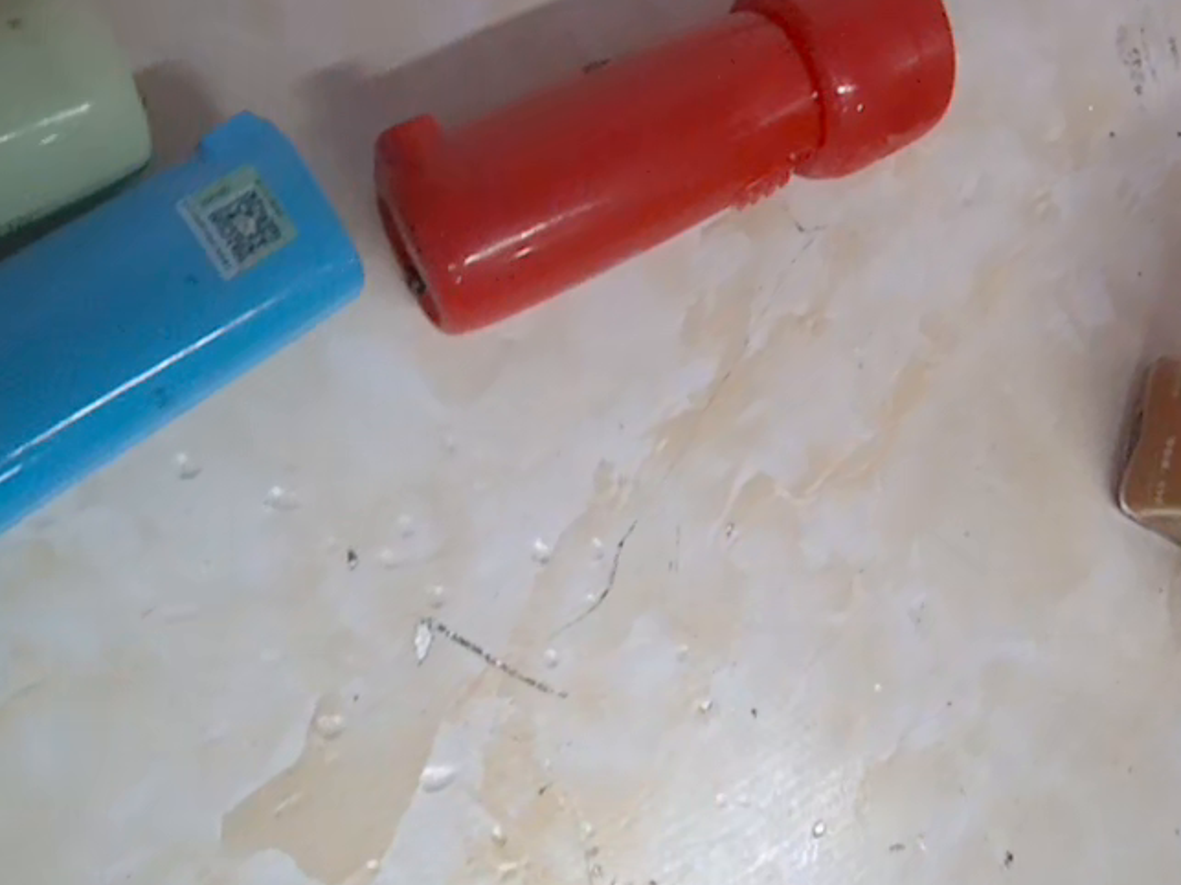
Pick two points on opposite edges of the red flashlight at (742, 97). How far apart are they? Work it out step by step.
Physical size ≈ 12.3 cm
Edge pixels: (395, 247), (943, 11)
Size in pixels = √((943 − 395)² + (247 − 11)²) = 597 px
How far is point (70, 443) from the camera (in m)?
0.20
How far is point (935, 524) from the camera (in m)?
0.30
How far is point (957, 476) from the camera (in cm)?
30.5
